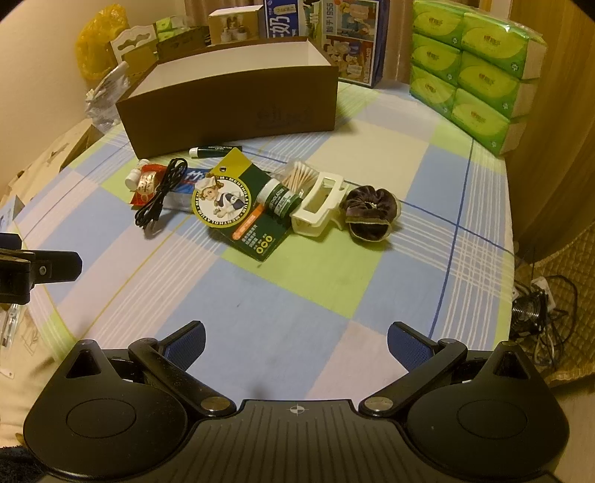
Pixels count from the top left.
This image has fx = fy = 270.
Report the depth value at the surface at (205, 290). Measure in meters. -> 0.262 m.
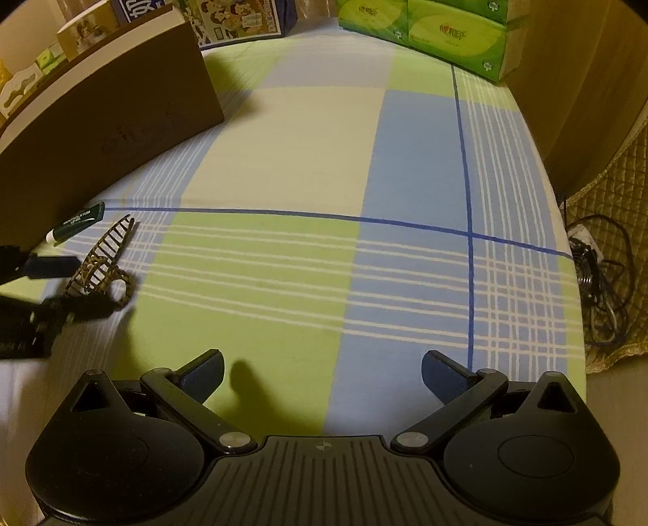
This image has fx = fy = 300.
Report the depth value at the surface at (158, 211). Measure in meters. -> 0.223 m.
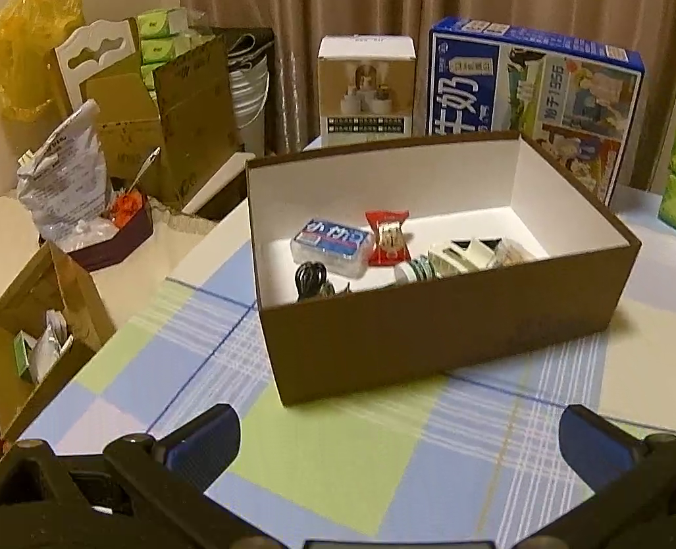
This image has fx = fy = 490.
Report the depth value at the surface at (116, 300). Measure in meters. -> 0.968 m.
